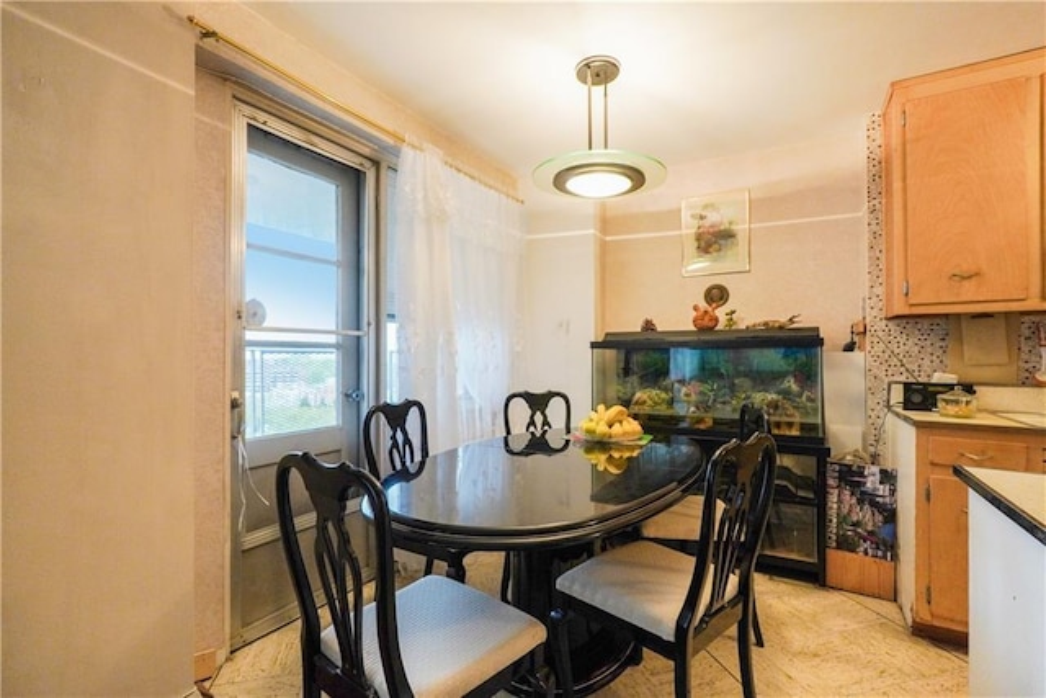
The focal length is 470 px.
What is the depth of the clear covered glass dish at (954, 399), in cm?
215.8
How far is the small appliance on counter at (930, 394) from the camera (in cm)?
233.4
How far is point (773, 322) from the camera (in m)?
2.939
